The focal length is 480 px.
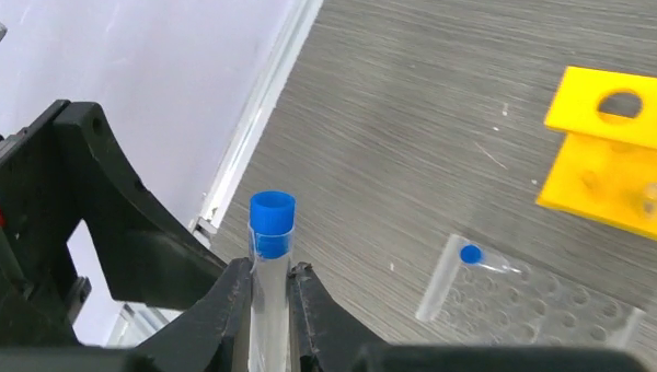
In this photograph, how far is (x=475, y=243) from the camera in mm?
404

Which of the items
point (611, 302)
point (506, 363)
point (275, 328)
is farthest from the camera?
point (611, 302)

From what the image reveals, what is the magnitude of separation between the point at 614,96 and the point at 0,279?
13.73 inches

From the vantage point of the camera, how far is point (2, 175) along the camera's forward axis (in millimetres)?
144

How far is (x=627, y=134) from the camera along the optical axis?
28.8 cm

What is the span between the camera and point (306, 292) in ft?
0.368

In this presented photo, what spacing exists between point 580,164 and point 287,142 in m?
0.288

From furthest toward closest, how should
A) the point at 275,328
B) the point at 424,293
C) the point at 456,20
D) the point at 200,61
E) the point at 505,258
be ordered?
the point at 200,61 → the point at 456,20 → the point at 424,293 → the point at 505,258 → the point at 275,328

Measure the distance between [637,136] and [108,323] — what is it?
0.619m

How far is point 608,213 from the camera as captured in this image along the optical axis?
351 millimetres

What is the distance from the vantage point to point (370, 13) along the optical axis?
1.678 feet

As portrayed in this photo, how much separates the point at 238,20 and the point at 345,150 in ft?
0.734

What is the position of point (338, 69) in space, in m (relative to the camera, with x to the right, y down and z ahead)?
(0.010, -0.124, 0.519)

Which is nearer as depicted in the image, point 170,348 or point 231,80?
point 170,348

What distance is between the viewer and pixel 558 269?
1.224 feet

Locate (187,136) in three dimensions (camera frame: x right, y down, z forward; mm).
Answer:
(-180, -63, 593)

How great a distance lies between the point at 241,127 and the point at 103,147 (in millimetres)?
433

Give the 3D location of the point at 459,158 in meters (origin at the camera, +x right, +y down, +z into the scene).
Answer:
(0.113, -0.024, 0.431)

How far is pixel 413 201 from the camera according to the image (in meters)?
0.444

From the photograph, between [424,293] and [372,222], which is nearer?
[424,293]

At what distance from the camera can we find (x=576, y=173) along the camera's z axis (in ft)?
1.206

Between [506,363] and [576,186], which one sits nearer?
[506,363]

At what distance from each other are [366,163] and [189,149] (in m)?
0.253
